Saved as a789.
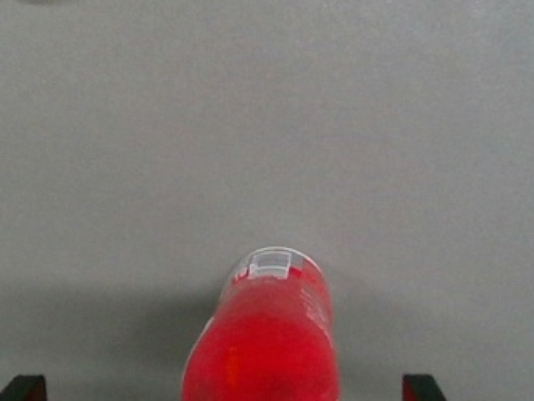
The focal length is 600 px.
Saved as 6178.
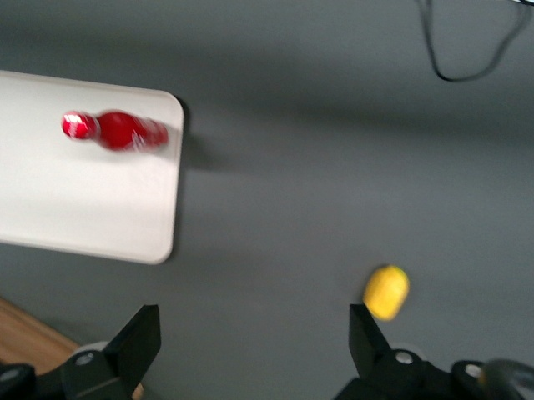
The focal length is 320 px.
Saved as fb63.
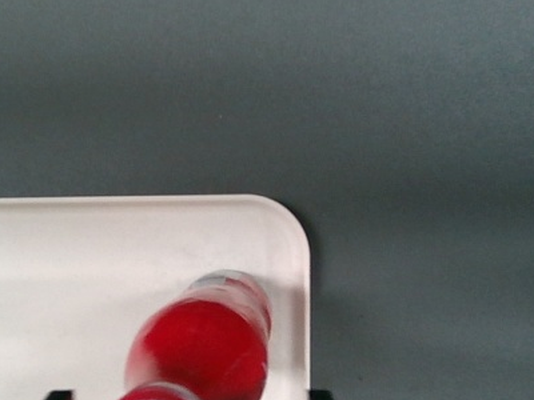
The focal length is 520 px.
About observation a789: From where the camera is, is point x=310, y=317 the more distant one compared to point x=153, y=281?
No
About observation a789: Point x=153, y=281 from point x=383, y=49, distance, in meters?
Somewhere around 0.161 metres.
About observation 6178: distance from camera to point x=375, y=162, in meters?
Around 0.491 metres.
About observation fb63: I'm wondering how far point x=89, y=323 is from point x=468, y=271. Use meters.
About 0.218 metres, straight-line.
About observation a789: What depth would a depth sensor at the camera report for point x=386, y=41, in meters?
Roughly 0.284 metres from the viewpoint.
